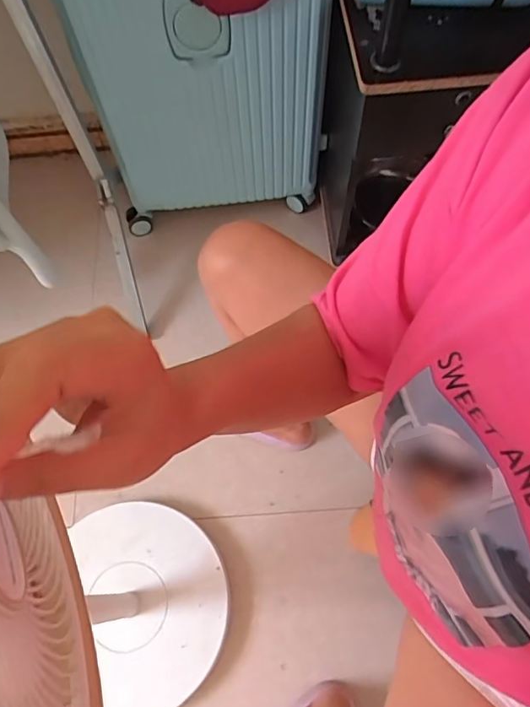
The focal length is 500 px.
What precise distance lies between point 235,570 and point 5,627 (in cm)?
71.8

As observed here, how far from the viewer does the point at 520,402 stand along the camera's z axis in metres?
0.220

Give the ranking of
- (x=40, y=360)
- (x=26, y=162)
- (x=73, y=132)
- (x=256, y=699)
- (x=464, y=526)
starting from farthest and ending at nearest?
(x=26, y=162) > (x=73, y=132) > (x=256, y=699) > (x=464, y=526) > (x=40, y=360)

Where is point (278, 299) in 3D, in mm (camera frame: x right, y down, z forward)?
(15, -64, 600)

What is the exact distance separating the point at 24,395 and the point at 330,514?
32.91 inches

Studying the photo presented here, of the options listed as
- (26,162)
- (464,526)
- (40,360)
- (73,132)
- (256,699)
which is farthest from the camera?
(26,162)

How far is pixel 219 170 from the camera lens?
1070 mm

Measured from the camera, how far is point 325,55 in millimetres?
875

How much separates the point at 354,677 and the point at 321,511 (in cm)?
26.2

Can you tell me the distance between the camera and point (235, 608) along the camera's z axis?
840mm

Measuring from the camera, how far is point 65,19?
2.480 ft

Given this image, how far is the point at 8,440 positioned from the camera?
15.4cm

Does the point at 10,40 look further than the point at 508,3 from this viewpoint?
Yes

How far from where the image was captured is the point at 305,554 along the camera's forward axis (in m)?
0.888

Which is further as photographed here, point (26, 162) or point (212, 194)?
point (26, 162)

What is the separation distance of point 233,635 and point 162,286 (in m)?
0.762

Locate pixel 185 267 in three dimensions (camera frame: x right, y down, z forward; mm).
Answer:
(-193, -208, 1211)

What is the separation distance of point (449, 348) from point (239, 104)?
0.829 meters

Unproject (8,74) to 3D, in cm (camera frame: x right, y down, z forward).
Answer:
(-55.1, -59.9, 107.7)

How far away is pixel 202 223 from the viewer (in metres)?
1.189

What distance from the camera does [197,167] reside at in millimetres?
1049

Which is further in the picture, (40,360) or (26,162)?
(26,162)

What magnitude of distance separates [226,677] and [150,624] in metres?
0.148
